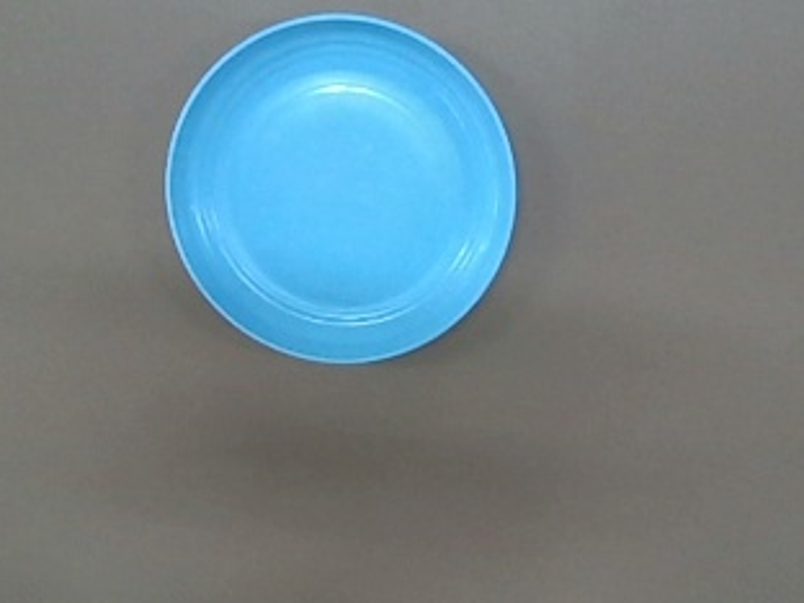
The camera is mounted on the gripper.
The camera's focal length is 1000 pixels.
**Is the blue plate at (341, 173) more than 30 cm in width? Reply YES or NO.**
NO.

**Quick one: depth of the blue plate at (341, 173)? Answer in centimeters. No need to be exact. Digits only.**
58

